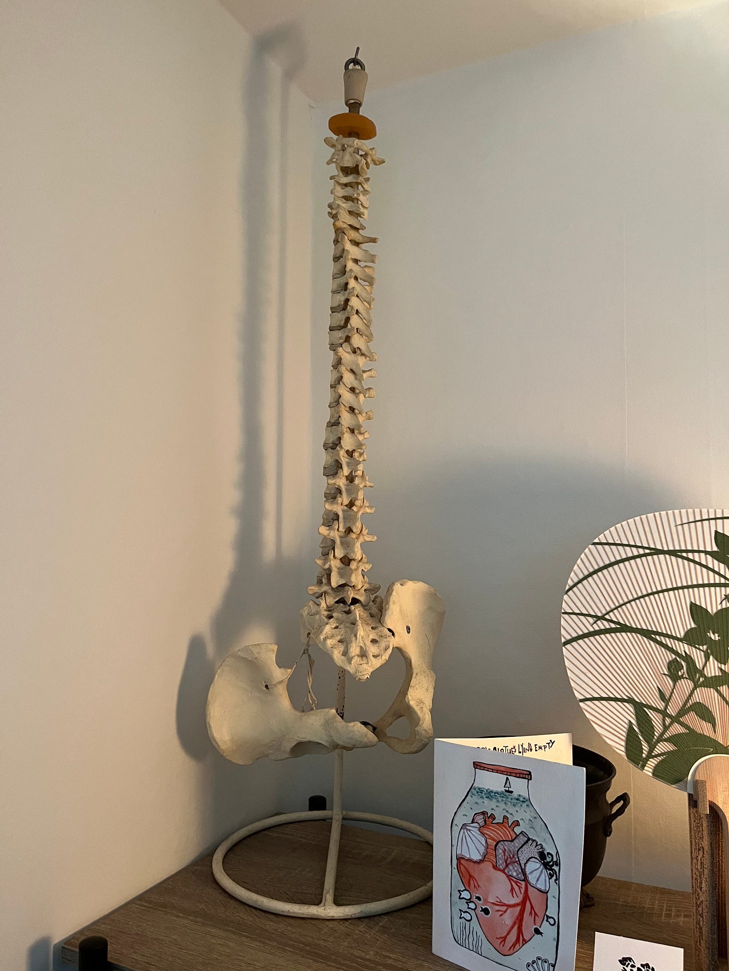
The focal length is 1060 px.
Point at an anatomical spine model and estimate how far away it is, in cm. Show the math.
Position in the image: (341, 532)
Edges: (300, 911), (359, 66)
Size in the image = sqrt((359 - 300)^2 + (911 - 66)^2) = 847 px
Actual size ≈ 89.0 cm
Depth = focal length * actual size / size in the image = 1060 * 89.0 / 847 = 111.4 cm
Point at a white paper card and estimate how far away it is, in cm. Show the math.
Position in the image: (527, 746)
Edges: (448, 740), (572, 749)
Size in the image = sqrt((572 - 448)^2 + (749 - 740)^2) = 124 px
Actual size ≈ 12.3 cm
Depth = focal length * actual size / size in the image = 1060 * 12.3 / 124 = 105.1 cm
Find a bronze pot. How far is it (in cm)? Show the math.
Position in the image: (597, 808)
Edges: (593, 879), (597, 753)
Size in the image = sqrt((597 - 593)^2 + (879 - 753)^2) = 126 px
Actual size ≈ 12.6 cm
Depth = focal length * actual size / size in the image = 1060 * 12.6 / 126 = 106.0 cm
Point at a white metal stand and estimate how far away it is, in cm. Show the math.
Position in the image: (331, 855)
Edges: (246, 903), (388, 816)
Size in the image = sqrt((388 - 246)^2 + (903 - 816)^2) = 167 px
Actual size ≈ 16.9 cm
Depth = focal length * actual size / size in the image = 1060 * 16.9 / 167 = 107.3 cm
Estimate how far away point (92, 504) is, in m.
1.043
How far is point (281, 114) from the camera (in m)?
1.376
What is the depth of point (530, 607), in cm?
126.5
